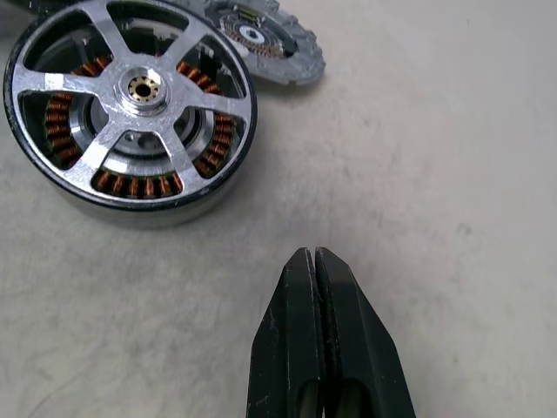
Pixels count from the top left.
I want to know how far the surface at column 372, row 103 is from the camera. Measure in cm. 19 cm
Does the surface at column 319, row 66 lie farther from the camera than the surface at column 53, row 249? yep
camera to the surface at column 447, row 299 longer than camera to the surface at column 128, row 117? yep
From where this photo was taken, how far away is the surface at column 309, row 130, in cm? 17 cm
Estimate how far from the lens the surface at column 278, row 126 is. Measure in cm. 16 cm
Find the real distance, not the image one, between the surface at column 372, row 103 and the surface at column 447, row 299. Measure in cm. 11 cm
